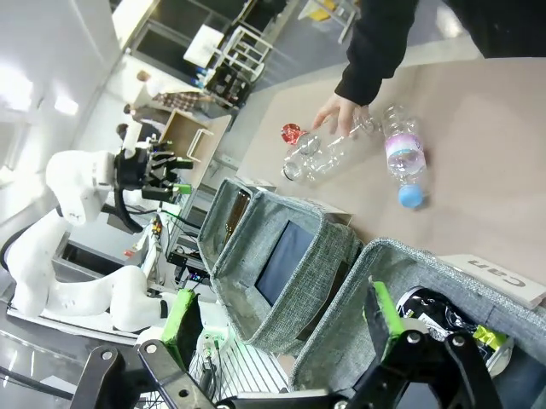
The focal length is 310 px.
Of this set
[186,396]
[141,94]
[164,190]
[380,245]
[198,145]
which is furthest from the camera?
[141,94]

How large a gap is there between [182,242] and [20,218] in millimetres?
2782

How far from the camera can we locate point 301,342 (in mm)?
422

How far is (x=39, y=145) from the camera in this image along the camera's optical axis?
10.223 ft

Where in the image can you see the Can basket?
(401, 256)

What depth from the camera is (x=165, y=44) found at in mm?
4741

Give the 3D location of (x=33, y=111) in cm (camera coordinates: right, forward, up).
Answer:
(-281.4, 271.3, 116.8)

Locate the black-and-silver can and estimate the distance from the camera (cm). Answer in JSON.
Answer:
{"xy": [435, 311], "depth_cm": 26.4}

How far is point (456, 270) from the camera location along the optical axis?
23.4 centimetres

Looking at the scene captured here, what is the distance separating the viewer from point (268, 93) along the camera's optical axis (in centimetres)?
436.1

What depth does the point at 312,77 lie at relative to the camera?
10.924 feet

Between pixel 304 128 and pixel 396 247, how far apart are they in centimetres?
53.3

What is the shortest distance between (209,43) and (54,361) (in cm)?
538.0

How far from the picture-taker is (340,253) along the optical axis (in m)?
0.423

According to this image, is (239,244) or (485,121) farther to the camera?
(239,244)

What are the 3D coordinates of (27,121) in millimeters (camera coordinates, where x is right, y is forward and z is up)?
(-2842, 2659, 1033)

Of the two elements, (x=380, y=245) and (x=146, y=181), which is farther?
(x=146, y=181)

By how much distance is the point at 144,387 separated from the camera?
0.101m

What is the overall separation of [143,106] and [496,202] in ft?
16.345
